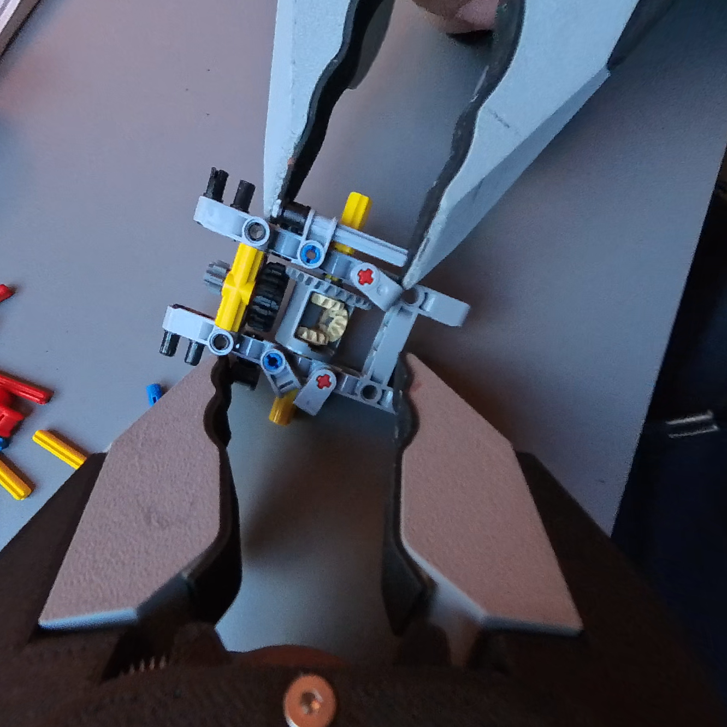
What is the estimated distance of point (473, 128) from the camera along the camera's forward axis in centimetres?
11.5

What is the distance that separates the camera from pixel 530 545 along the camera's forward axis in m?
0.074

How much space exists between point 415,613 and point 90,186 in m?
0.186

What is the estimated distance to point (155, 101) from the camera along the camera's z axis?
18.1 cm

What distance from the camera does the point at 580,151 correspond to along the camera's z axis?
192 mm

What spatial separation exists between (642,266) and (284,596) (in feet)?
0.562

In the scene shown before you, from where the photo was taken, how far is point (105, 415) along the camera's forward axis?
0.459 ft

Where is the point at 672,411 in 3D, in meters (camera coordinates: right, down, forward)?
(0.121, 0.021, 0.190)

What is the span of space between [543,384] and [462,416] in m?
0.067

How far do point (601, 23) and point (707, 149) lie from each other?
12.1 cm

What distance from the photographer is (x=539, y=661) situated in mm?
58

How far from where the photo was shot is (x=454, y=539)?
7.4 centimetres

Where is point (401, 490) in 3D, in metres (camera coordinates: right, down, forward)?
(0.007, 0.025, 0.083)

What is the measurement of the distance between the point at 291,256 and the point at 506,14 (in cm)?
7.6

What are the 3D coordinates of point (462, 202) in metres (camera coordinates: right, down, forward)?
(0.024, -0.039, 0.119)

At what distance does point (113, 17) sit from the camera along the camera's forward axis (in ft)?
0.633

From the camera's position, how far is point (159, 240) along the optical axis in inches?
6.40
